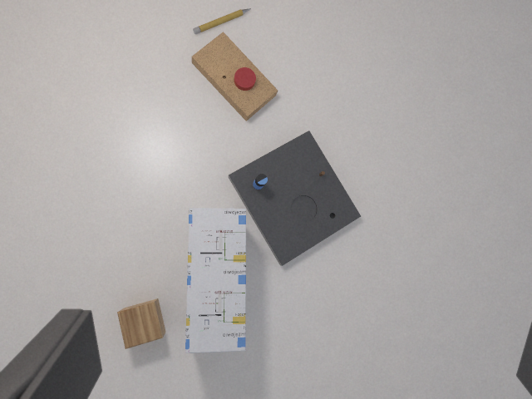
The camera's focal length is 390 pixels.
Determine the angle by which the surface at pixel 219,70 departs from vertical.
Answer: 90 degrees
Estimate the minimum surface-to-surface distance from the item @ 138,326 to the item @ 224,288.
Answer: 2.8 cm
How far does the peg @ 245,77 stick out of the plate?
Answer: 1.0 cm
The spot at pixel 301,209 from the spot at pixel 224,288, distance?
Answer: 16.8 cm
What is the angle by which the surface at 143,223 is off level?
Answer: 0 degrees
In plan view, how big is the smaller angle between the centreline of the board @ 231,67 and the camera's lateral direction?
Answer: 46 degrees
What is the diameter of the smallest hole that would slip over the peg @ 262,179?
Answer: 1.4 cm
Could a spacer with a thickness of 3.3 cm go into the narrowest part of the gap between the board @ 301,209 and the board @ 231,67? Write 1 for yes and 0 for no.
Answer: 1
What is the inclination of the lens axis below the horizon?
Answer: 78 degrees
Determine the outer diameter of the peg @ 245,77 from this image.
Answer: 2.9 cm
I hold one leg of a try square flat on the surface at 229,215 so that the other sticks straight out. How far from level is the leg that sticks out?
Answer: 90 degrees
